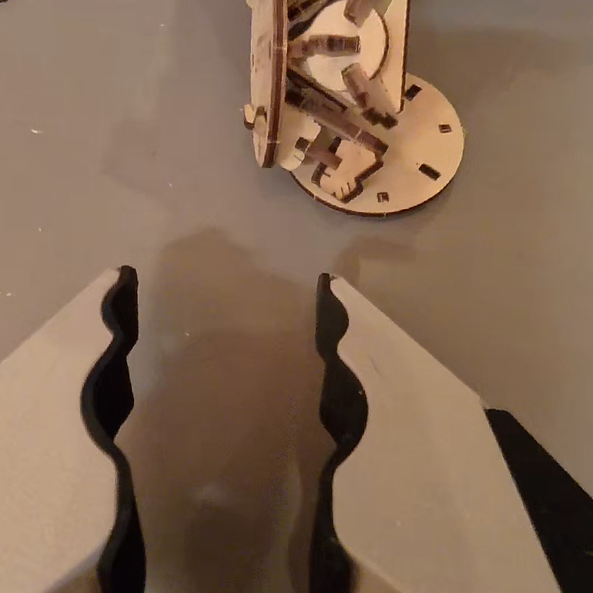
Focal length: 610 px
Question: what depth is the surface at (x=575, y=21) at
Answer: Estimated at 22.0 cm.

Question: Let me check the distance from the surface at (x=311, y=314) to the surface at (x=492, y=298).
Answer: The distance is about 5.1 cm.

Question: Could you check if the surface at (x=492, y=298) is closer to the camera than 10 cm?
Answer: No

Question: How much is the distance from the surface at (x=575, y=21) to the surface at (x=521, y=410)?
Answer: Just about 13.6 cm.

